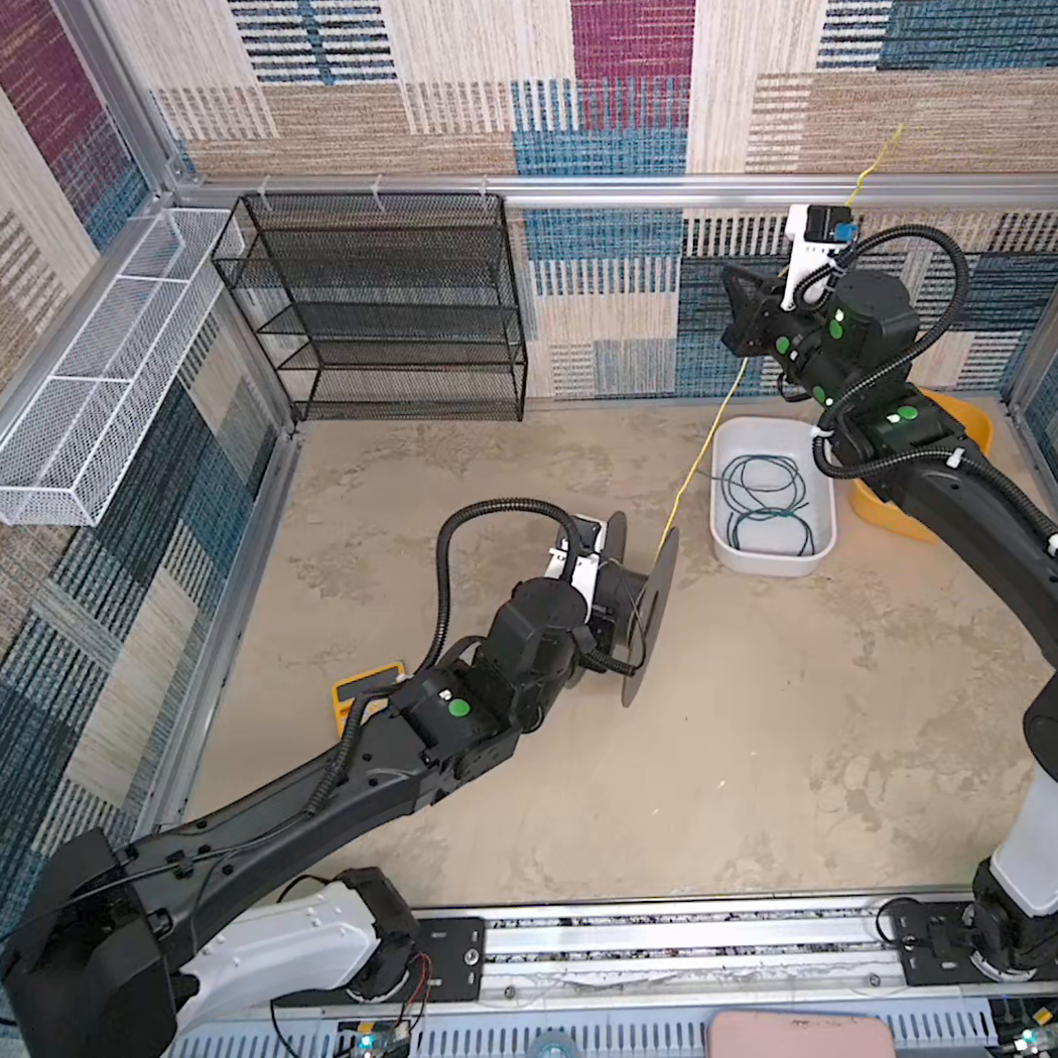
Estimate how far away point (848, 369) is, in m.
0.628
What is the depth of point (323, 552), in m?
1.062
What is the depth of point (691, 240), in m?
1.066
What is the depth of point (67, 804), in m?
0.767
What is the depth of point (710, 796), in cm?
83.9
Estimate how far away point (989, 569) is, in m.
0.553
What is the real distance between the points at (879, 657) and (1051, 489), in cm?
46.2
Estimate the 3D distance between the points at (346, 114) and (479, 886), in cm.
87.7
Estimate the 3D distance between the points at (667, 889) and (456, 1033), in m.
0.233
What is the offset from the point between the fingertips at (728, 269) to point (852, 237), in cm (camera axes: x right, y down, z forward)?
8.9, 0.6, -12.3
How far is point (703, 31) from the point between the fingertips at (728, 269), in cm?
29.2
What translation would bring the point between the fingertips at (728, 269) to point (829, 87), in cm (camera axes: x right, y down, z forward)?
13.8, -25.0, 13.0
